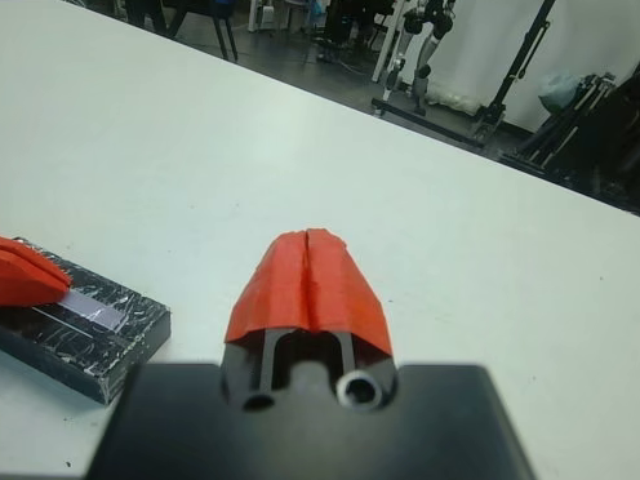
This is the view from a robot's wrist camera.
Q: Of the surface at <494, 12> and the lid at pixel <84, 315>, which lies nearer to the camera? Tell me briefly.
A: The lid at pixel <84, 315>, I think.
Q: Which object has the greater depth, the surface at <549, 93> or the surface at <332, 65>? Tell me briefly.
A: I'd go with the surface at <332, 65>.
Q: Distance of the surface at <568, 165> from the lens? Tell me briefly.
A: 2.11 meters, roughly.
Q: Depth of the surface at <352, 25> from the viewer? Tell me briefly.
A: Maybe 4.01 meters.
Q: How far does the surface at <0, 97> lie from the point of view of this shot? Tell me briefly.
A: 0.42 meters or so.
